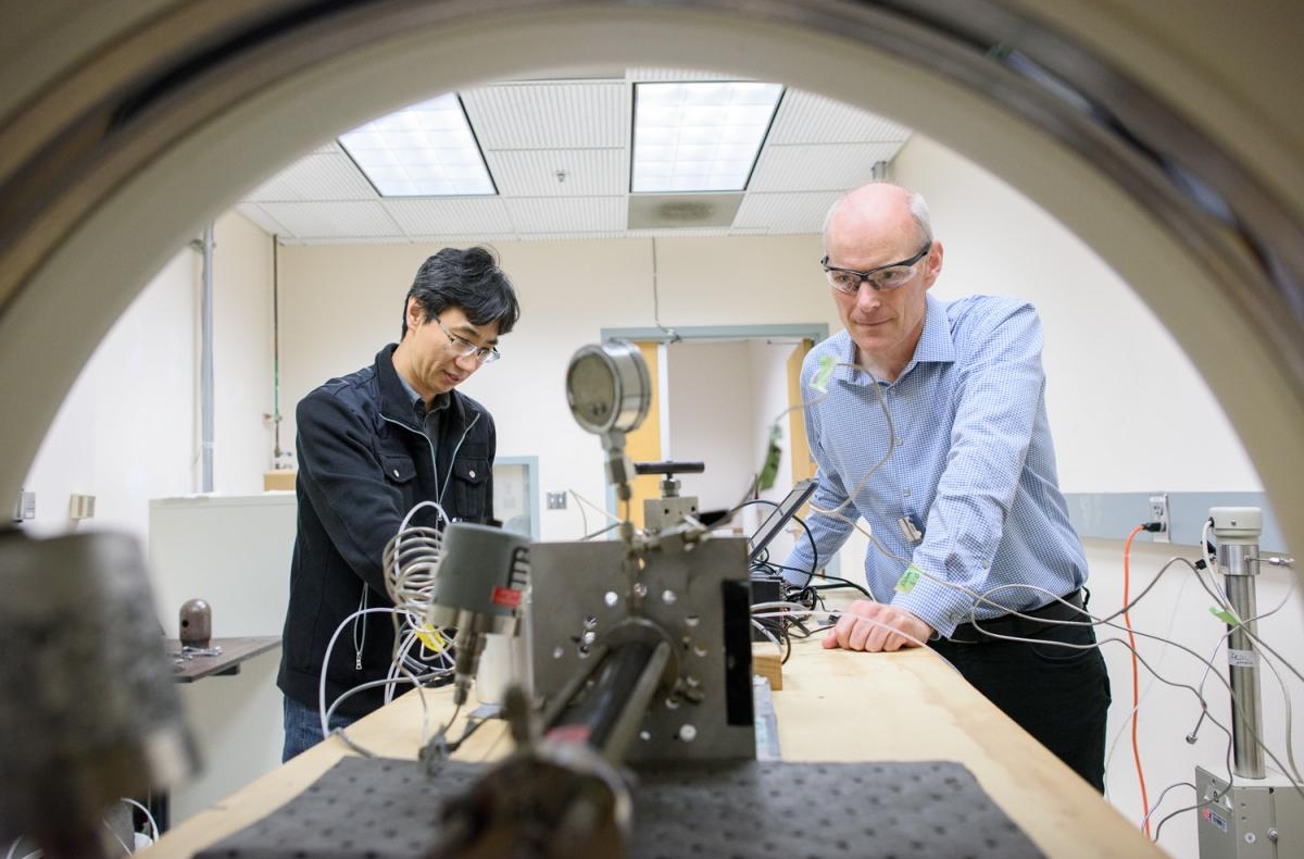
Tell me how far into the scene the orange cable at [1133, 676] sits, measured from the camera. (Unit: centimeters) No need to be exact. That's 336 cm.
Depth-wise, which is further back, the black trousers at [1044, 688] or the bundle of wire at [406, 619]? The black trousers lies farther out.
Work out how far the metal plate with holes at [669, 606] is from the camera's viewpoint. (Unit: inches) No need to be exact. 52 in, roughly.
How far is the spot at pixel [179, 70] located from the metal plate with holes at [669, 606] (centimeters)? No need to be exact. ~84 cm
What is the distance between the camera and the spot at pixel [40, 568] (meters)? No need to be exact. About 0.78 m from the camera.
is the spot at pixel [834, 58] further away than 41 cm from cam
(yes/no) yes
